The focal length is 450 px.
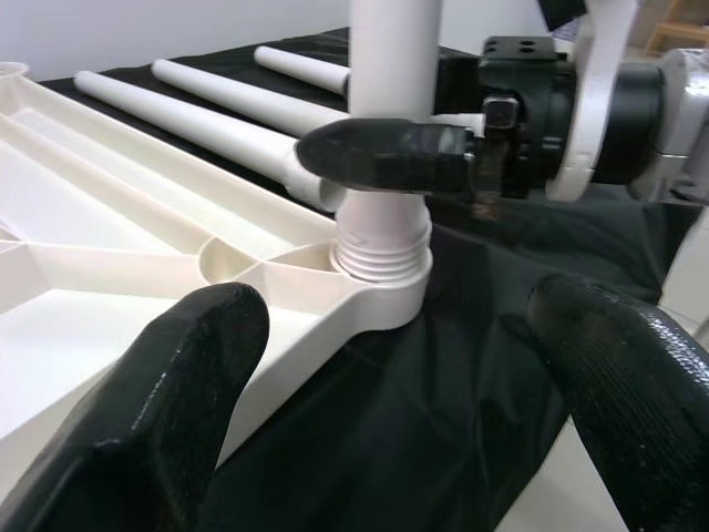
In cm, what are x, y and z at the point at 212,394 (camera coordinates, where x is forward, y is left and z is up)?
(7.4, 2.5, -2.2)

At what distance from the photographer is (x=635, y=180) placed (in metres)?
0.174

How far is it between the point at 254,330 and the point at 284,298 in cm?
14.2

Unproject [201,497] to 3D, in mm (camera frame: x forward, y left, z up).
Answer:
(70, 26, -36)

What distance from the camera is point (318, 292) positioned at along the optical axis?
22.9 centimetres

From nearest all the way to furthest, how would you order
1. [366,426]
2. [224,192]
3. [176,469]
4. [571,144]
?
1. [176,469]
2. [571,144]
3. [366,426]
4. [224,192]

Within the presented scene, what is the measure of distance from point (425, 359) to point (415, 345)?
10 mm

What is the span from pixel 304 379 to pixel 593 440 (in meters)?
0.148

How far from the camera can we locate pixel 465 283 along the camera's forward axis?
279 millimetres

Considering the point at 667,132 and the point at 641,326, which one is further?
the point at 667,132

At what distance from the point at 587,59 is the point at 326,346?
0.500 ft

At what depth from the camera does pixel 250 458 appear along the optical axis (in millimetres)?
187

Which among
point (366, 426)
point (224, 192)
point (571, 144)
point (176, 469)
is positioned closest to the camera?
point (176, 469)

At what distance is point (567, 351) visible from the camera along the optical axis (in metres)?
0.084

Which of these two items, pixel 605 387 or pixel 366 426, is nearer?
pixel 605 387

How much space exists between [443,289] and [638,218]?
0.664 feet

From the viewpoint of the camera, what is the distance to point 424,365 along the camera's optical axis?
22.7 centimetres

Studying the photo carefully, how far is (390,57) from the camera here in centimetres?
16.6

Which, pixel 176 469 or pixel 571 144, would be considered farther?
pixel 571 144

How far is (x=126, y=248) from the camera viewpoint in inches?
10.22

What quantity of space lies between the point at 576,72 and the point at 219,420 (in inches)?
6.01

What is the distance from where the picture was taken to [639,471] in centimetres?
6.5

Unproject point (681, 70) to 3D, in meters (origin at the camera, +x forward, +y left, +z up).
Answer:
(0.153, -0.106, 0.064)
